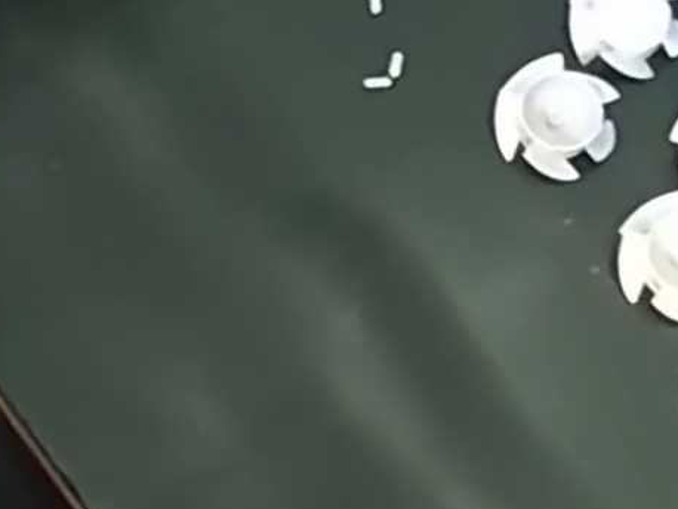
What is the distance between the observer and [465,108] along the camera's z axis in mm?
378

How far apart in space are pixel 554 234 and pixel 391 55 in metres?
0.085

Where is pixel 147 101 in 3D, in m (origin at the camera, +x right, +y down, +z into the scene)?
(-0.068, -0.054, 0.378)

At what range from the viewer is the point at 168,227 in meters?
0.371

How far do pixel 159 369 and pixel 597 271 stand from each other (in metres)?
0.151

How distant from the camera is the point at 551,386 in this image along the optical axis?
0.363 m

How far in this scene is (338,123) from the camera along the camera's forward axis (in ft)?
1.242

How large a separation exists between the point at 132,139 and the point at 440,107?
10.9 cm

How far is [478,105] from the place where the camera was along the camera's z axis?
37.8cm

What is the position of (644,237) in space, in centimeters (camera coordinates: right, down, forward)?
(10.0, -0.6, 35.8)

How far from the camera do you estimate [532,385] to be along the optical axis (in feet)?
1.192

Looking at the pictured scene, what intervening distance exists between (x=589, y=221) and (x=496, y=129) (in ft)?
0.146

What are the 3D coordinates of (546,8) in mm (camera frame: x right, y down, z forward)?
(75, -88, 385)

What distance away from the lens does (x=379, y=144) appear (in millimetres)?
379

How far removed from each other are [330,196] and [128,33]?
0.094m

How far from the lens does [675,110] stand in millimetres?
375

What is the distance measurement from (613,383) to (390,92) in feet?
0.409

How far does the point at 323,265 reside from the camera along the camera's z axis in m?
0.372
